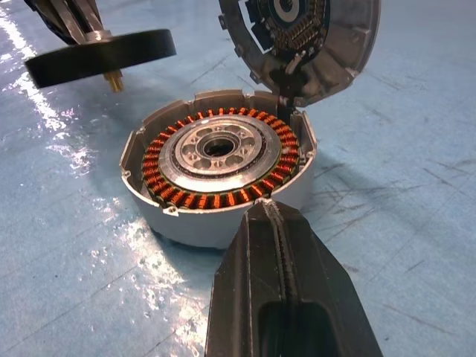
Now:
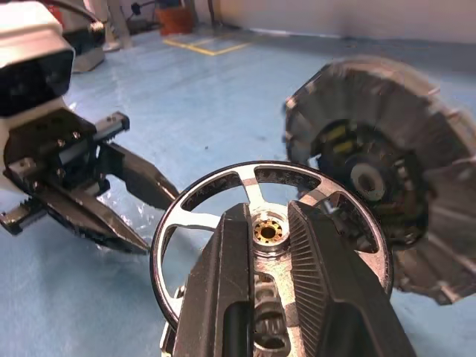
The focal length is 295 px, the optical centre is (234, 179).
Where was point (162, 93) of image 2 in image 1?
[126, 11]
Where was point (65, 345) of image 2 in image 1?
[39, 195]
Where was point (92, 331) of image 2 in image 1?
[64, 185]
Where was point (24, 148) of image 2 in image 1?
out of view
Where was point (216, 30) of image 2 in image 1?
out of view
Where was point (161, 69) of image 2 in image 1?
out of view
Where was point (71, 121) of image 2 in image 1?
out of view
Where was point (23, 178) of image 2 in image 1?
out of view
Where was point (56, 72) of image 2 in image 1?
out of view
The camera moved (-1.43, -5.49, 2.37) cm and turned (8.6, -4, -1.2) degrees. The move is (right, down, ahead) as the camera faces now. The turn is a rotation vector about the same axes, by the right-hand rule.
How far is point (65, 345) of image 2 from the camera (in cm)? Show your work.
Match in image 1: (39, 195)
Lens distortion: small
Without the rotation = (39, 195) rotated by (-8.6, 4, 1.2) degrees = (63, 235)
Disparity in y = 235 - 345 = -110 px
Pixels from centre = 235 - 179 = 56 px
Depth = (focal length * move down - pixels from centre * move ahead) / disparity = (295 * (-5.49) - 56 * 2.37) / (-110) = (-1619.55 - 132.72) / (-110) = -1752.27 / (-110) = 15.9 cm
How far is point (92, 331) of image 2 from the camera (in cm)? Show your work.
Match in image 1: (64, 185)
Lens distortion: small
Without the rotation = (64, 185) rotated by (-8.6, 4, 1.2) degrees = (88, 225)
Disparity in y = 225 - 331 = -106 px
Pixels from centre = 225 - 179 = 46 px
Depth = (focal length * move down - pixels from centre * move ahead) / disparity = (295 * (-5.49) - 46 * 2.37) / (-106) = (-1619.55 - 109.02) / (-106) = -1728.57 / (-106) = 16.3 cm
